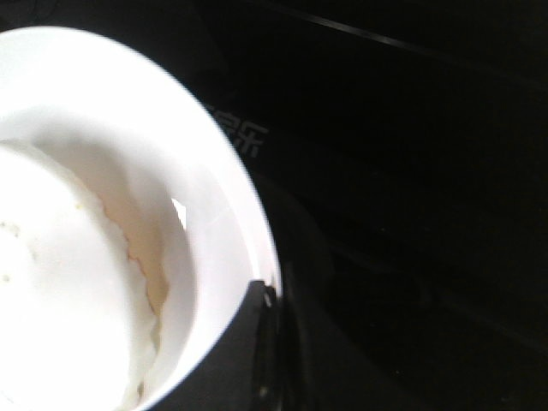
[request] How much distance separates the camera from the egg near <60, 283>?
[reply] Looks like 4.5 inches.
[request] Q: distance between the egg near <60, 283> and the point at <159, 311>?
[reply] Straight line: 1.1 inches.
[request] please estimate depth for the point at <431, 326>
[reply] The camera is 6.5 inches from the point at <431, 326>.
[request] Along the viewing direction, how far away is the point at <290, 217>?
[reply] About 7.3 inches from the camera.
